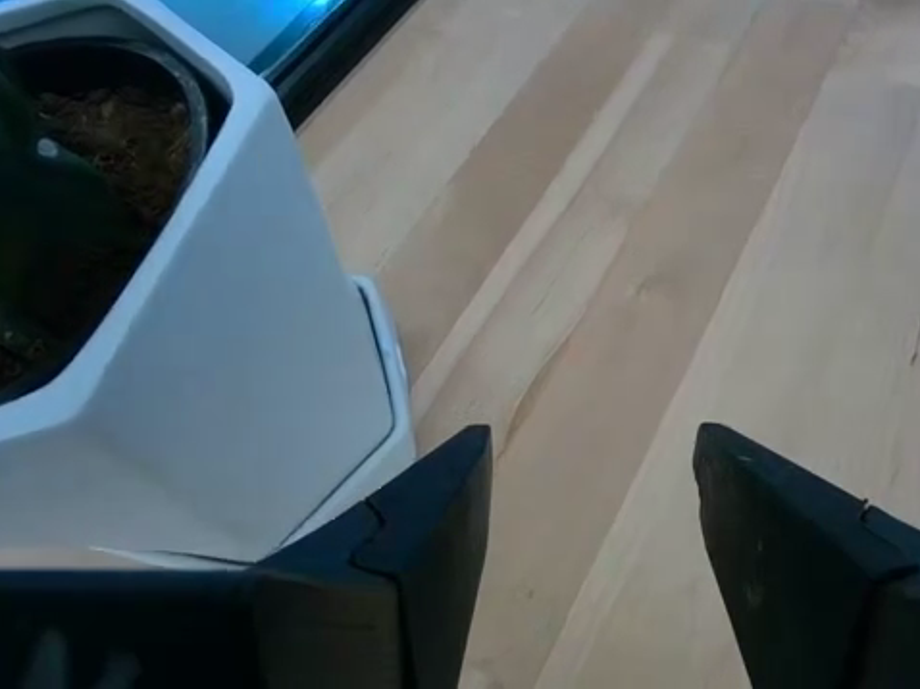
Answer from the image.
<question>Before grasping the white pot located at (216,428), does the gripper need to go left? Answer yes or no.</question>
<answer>yes</answer>
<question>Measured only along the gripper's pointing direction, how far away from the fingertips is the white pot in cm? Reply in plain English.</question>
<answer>Approx. 2.6 centimetres.</answer>
